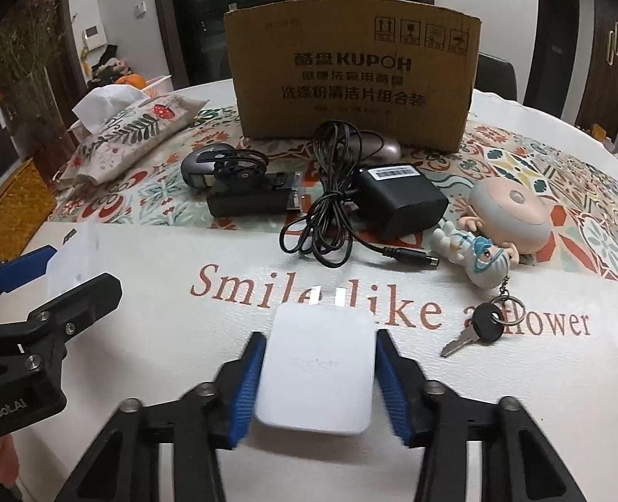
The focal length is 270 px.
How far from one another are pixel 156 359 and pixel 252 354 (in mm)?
74

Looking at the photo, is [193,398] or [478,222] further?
[478,222]

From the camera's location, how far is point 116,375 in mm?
117

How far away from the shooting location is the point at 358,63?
0.610ft

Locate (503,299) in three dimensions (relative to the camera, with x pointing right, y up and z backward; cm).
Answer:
(11.4, -2.7, -12.6)

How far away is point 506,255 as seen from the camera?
4.68 inches

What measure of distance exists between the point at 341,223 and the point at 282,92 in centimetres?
15.5

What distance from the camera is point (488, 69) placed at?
0.536 m

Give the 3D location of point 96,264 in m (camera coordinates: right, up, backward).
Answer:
(-0.182, -0.008, -0.177)

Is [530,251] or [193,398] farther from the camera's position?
[530,251]

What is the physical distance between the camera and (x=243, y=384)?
3.02 inches

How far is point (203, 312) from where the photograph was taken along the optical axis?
142 millimetres

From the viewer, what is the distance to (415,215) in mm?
152

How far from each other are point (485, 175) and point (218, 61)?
5.835 ft

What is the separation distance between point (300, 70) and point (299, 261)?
17.3 cm

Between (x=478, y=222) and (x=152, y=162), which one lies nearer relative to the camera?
(x=478, y=222)

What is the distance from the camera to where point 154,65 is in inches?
49.33

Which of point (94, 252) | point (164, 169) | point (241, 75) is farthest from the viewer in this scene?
point (164, 169)

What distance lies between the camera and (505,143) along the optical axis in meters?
0.271

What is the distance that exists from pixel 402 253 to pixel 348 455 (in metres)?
0.109

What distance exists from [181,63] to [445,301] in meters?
1.953

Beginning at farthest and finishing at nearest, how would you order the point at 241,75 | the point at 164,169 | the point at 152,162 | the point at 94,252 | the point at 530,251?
1. the point at 152,162
2. the point at 164,169
3. the point at 241,75
4. the point at 94,252
5. the point at 530,251

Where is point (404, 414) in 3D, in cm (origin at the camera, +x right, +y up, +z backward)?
(2.7, -4.6, -6.3)
